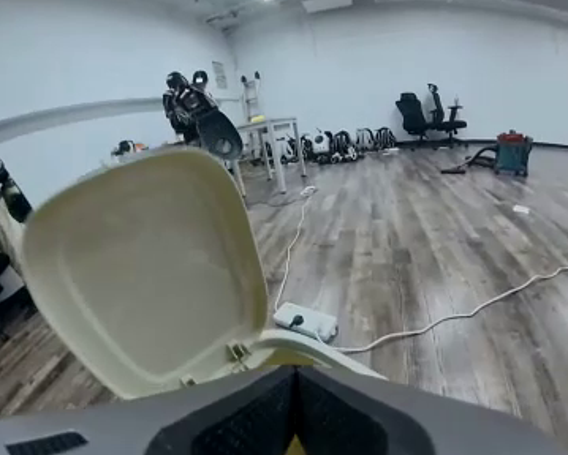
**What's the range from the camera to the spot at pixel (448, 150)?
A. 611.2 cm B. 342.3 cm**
B

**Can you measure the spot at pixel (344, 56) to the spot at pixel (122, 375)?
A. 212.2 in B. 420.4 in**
A

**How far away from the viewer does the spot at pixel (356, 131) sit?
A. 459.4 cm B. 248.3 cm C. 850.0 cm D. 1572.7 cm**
A

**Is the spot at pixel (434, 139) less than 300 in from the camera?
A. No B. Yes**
B

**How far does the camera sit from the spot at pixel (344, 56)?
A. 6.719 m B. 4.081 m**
B

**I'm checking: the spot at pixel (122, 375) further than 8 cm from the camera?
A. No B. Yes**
B

